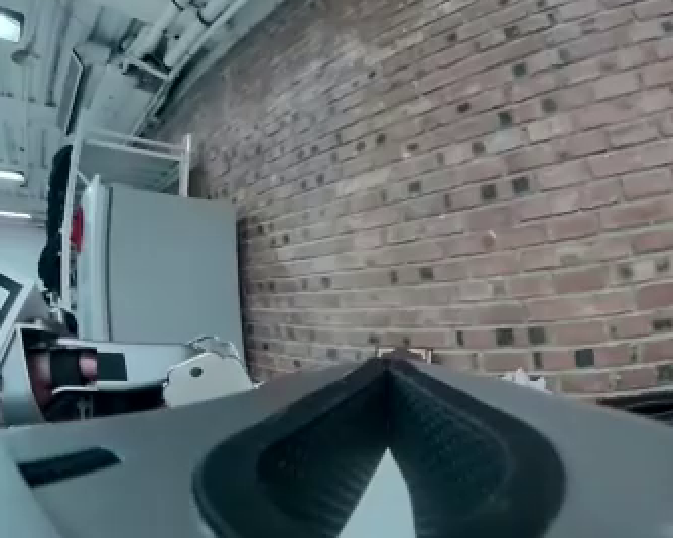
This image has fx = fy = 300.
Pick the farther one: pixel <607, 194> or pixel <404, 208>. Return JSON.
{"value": "pixel <404, 208>"}
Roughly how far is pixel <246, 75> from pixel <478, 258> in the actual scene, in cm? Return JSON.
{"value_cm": 143.3}
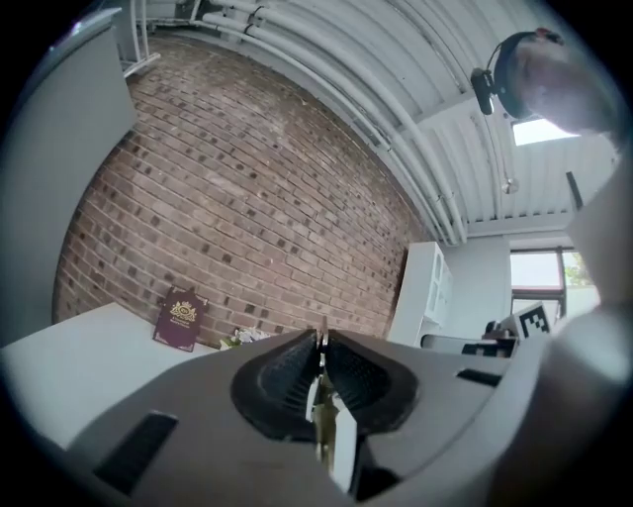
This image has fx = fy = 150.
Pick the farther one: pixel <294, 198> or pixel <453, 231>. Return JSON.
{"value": "pixel <453, 231>"}
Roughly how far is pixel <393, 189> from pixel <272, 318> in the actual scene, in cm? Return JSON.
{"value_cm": 153.1}
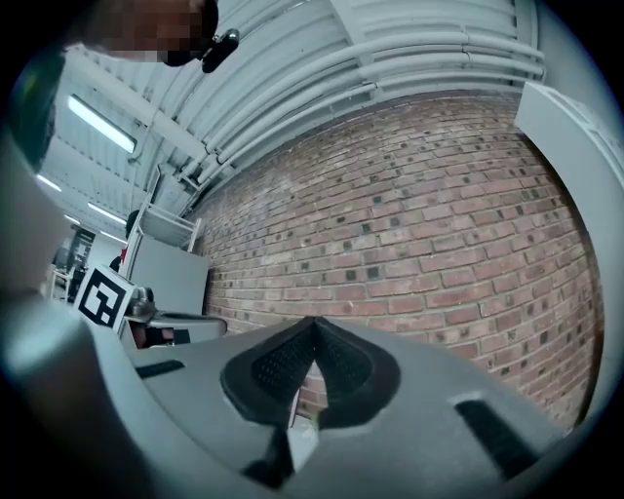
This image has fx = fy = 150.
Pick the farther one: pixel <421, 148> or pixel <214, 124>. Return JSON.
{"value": "pixel <214, 124>"}
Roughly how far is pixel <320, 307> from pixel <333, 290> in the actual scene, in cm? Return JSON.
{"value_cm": 8.3}
